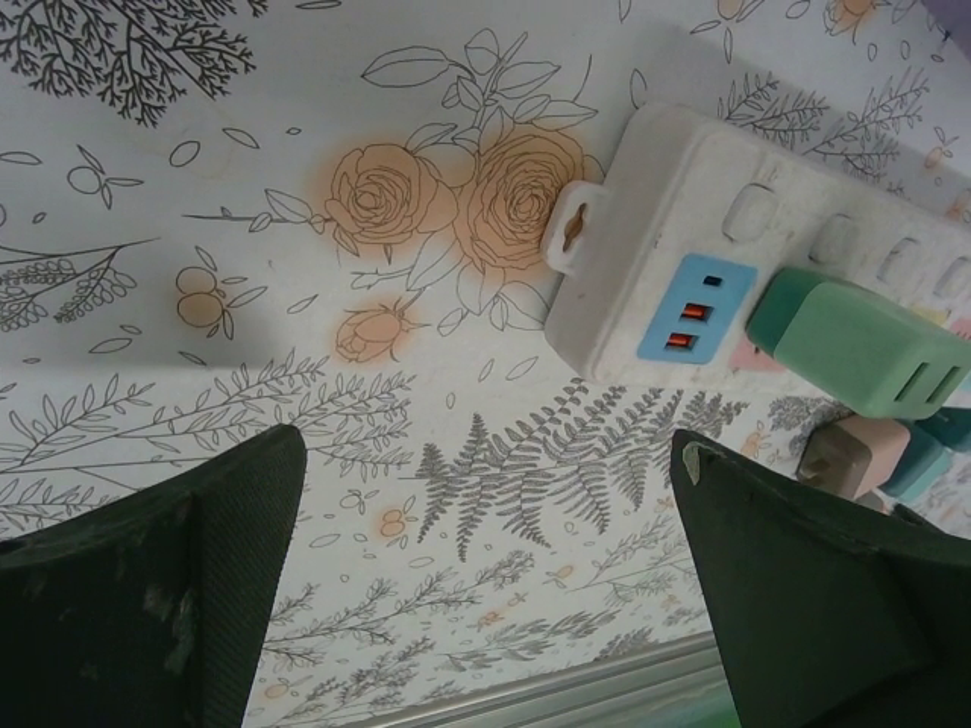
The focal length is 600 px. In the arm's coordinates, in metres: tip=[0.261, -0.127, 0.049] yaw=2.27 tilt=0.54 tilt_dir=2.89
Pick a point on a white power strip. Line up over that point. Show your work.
White power strip: at (695, 185)
Spot straight below the gripper: (424, 357)
Offset right in the image ~ 0.063 m
Offset up in the image ~ 0.054 m
Image right, in the arm's axes = (cos(yaw), sin(yaw)) = (cos(2.27), sin(2.27)) = (-0.644, 0.765)
Image up, in the arm's axes = (-sin(yaw), cos(yaw)) = (-0.765, -0.644)
Move = offset right * image right + offset up * image up = 0.063 * (-0.644, 0.765) + 0.054 * (-0.765, -0.644) = (-0.082, 0.013) m
Goal = tip + move = (0.261, -0.127) + (-0.082, 0.013) = (0.179, -0.114) m
Distance to move = sqrt((-0.082)**2 + 0.013**2) = 0.083 m
Already lined up (within 0.02 m)? 0.083 >= 0.02, so no
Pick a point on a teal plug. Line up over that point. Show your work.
Teal plug: at (847, 340)
Spot straight below the gripper: (424, 357)
Offset right in the image ~ 0.099 m
Offset up in the image ~ 0.015 m
Image right, in the arm's axes = (cos(yaw), sin(yaw)) = (cos(2.27), sin(2.27)) = (-0.644, 0.765)
Image up, in the arm's axes = (-sin(yaw), cos(yaw)) = (-0.765, -0.644)
Move = offset right * image right + offset up * image up = 0.099 * (-0.644, 0.765) + 0.015 * (-0.765, -0.644) = (-0.075, 0.066) m
Goal = tip + move = (0.261, -0.127) + (-0.075, 0.066) = (0.186, -0.061) m
Distance to move = sqrt((-0.075)**2 + 0.066**2) = 0.100 m
Already lined up (within 0.02 m)? 0.100 >= 0.02, so no
